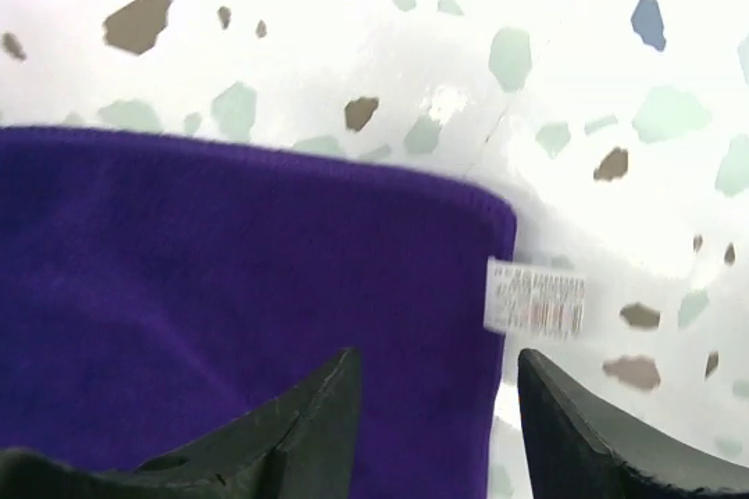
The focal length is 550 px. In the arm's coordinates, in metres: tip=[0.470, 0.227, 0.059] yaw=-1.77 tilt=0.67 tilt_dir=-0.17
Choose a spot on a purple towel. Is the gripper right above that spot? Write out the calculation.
Purple towel: at (174, 280)
Going straight down, the gripper lands at: (442, 323)
Offset right in the image: about -0.092 m
Offset up in the image: about 0.015 m
Image right, in the arm's axes = (cos(yaw), sin(yaw)) = (cos(-1.77), sin(-1.77)) = (-0.198, -0.980)
Image up, in the arm's axes = (-sin(yaw), cos(yaw)) = (0.980, -0.198)
Move = offset right * image right + offset up * image up = -0.092 * (-0.198, -0.980) + 0.015 * (0.980, -0.198) = (0.033, 0.087) m
Goal = tip + move = (0.470, 0.227) + (0.033, 0.087) = (0.503, 0.314) m
Distance to move = sqrt(0.033^2 + 0.087^2) = 0.093 m
Lined up (within 0.02 m)? 0.093 >= 0.02, so no
